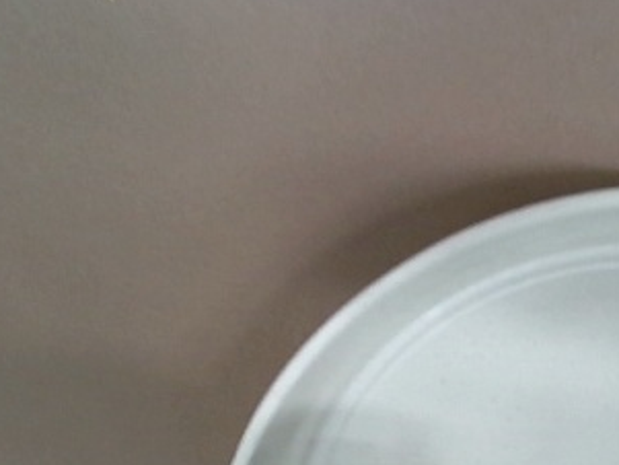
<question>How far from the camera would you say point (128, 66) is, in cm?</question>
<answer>18.7 cm</answer>
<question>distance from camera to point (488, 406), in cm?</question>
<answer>18.6 cm</answer>
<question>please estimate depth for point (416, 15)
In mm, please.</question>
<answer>173 mm</answer>
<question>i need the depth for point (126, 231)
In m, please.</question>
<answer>0.196 m</answer>
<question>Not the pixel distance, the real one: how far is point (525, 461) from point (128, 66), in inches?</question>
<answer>5.1 in</answer>
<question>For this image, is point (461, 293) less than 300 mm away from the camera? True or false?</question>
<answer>true</answer>
